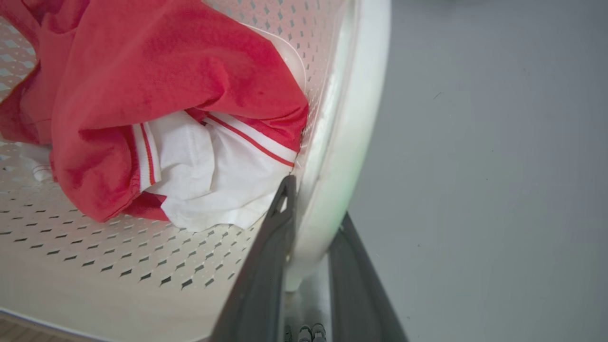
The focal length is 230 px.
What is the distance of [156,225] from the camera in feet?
0.62

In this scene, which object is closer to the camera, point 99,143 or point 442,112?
point 99,143

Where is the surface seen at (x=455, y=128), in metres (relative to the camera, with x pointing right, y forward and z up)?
(0.296, 0.444, 0.076)

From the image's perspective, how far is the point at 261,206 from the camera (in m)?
0.20

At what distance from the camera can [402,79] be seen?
45.6 centimetres

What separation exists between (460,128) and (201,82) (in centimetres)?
47.2

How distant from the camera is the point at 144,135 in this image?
167mm

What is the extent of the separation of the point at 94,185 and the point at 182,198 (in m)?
0.06

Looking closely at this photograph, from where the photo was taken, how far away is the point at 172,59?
158 mm

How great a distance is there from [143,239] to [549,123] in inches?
27.64

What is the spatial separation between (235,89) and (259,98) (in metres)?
0.02

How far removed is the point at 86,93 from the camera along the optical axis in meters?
0.15

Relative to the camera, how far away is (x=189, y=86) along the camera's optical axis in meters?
0.16

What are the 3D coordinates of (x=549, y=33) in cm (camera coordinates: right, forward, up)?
(52.6, 45.8, 28.6)

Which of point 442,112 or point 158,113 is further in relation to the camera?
point 442,112

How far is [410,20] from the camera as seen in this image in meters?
0.46

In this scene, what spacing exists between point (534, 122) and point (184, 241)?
0.64 metres

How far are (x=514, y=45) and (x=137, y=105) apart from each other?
2.173 feet

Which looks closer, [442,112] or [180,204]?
[180,204]

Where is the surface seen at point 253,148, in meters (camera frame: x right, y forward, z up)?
(-0.041, 0.199, 0.016)

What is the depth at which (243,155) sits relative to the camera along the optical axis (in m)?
0.20
